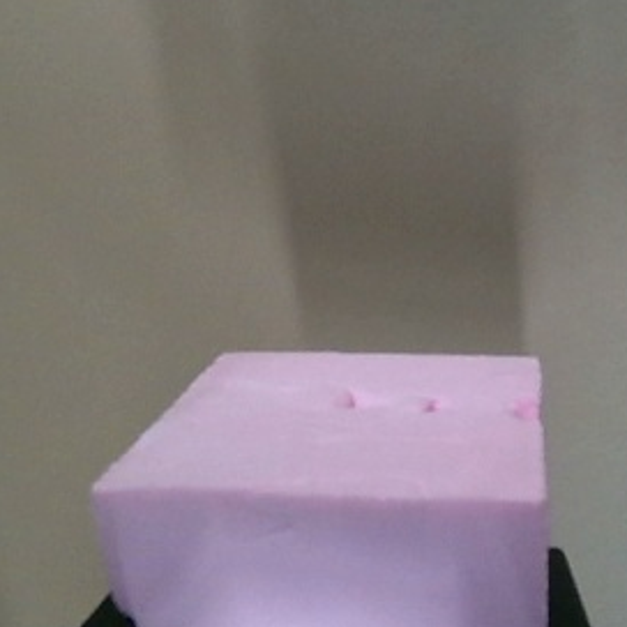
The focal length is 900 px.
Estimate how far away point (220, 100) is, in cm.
25.6
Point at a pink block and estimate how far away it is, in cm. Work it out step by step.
Location: (323, 529)
Edge pixels: (114, 587), (545, 587)
Apparent span = 545 - 114 = 431 px
True span ≈ 5.9 cm
Depth = focal length · true span / apparent span = 900 · 5.9 / 431 = 12.3 cm
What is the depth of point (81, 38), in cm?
26.3
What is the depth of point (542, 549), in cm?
11.6
